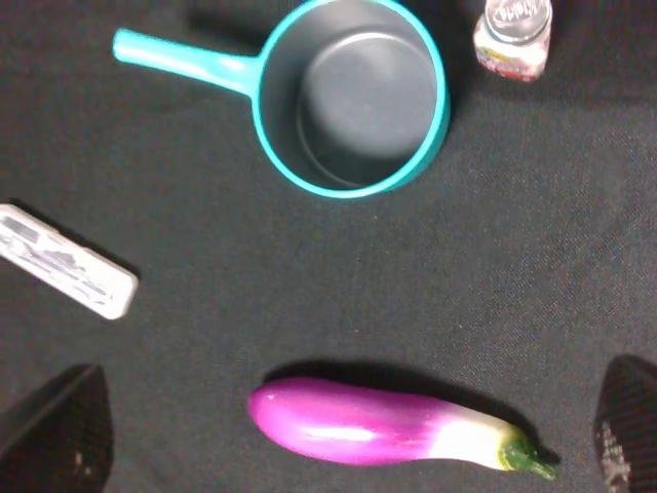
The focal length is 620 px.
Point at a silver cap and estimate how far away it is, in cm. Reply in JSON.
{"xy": [514, 21], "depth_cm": 31.3}
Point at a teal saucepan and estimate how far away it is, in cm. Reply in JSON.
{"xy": [345, 87], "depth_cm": 41.9}
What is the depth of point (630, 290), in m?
0.39
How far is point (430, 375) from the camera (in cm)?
42.5
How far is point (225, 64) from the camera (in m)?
0.38
